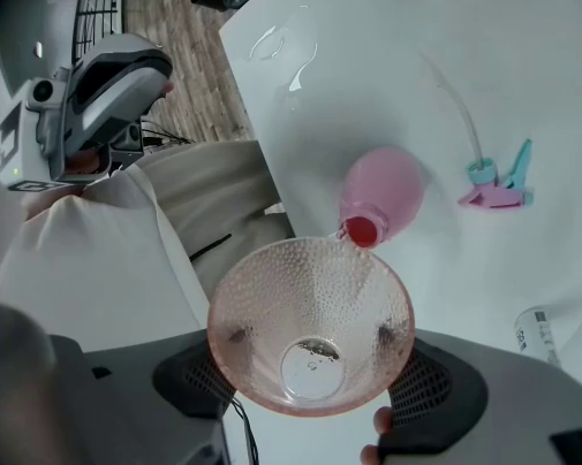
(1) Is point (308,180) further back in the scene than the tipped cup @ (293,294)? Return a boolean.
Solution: true
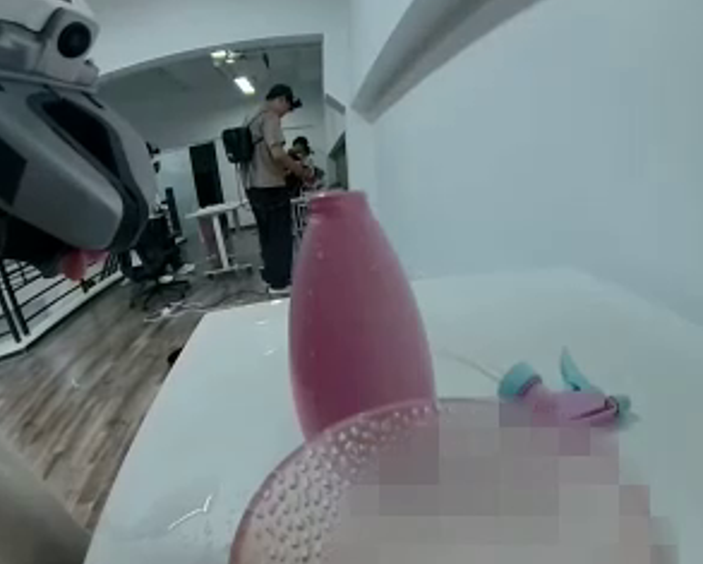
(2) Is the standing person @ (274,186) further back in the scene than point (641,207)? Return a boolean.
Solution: true
